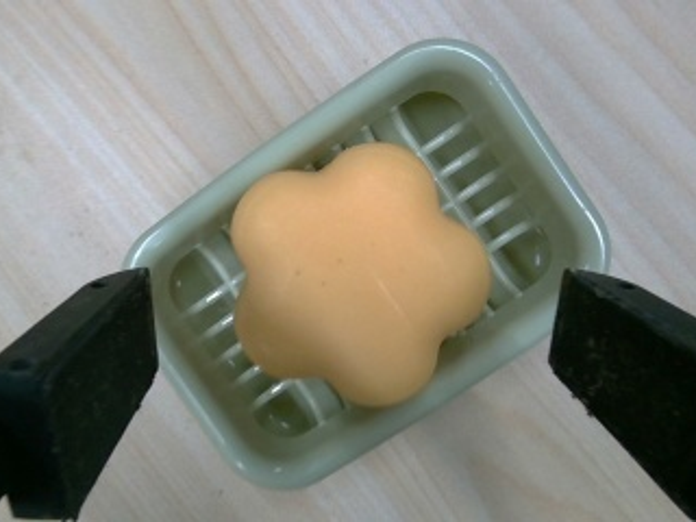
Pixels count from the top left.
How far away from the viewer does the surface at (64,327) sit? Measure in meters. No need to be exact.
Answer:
It's roughly 0.07 m from the lens.
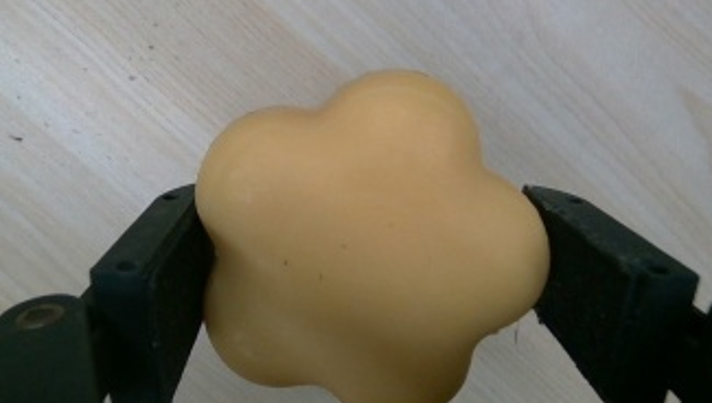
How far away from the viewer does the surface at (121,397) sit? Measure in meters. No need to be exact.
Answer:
It's roughly 0.07 m from the lens.
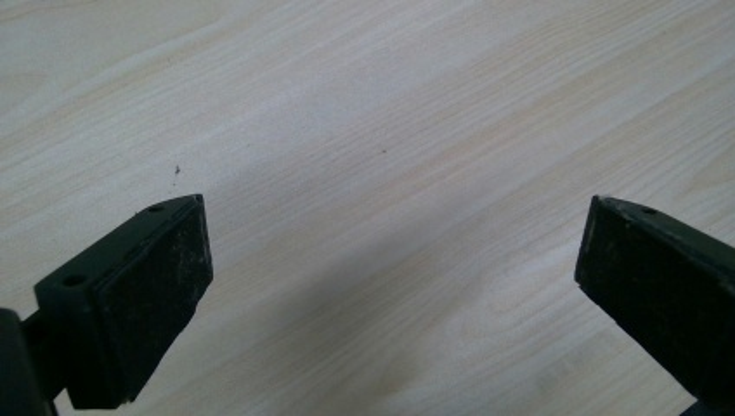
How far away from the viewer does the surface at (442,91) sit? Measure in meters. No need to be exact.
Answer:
It's roughly 0.16 m from the lens.
